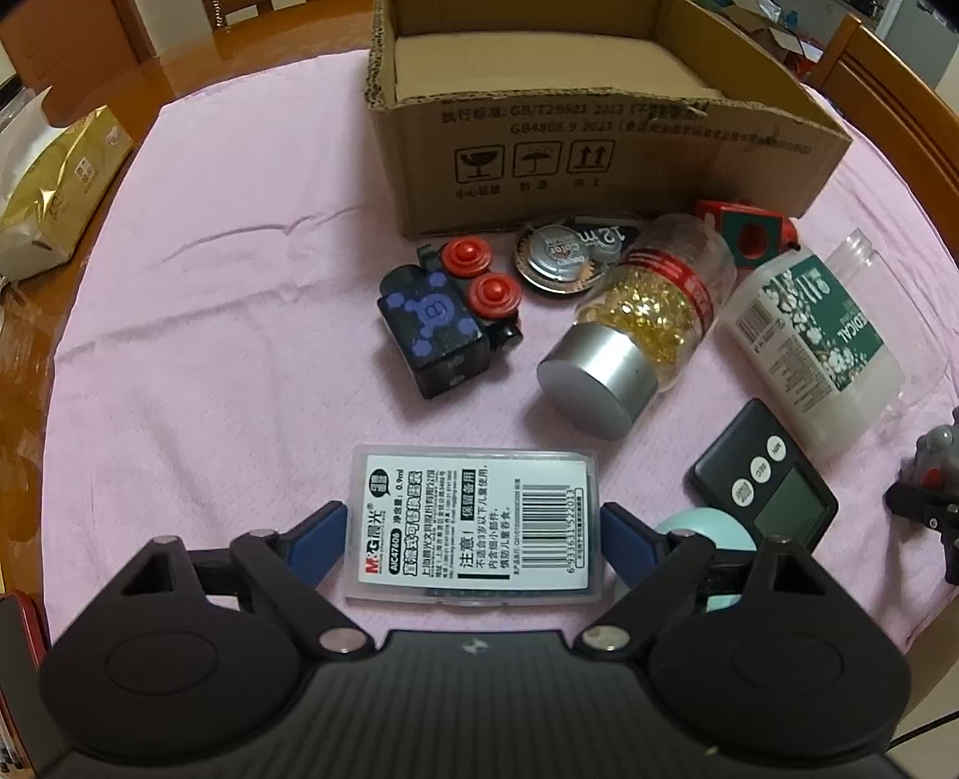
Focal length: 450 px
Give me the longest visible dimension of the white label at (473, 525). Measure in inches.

2.9 in.

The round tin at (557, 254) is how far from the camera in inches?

7.2 in.

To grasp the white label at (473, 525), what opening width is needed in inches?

1.7 in.

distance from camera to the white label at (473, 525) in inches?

5.5 in.

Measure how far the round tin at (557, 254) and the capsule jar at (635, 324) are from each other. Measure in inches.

2.4 in.

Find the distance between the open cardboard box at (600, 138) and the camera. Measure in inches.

6.1 in.

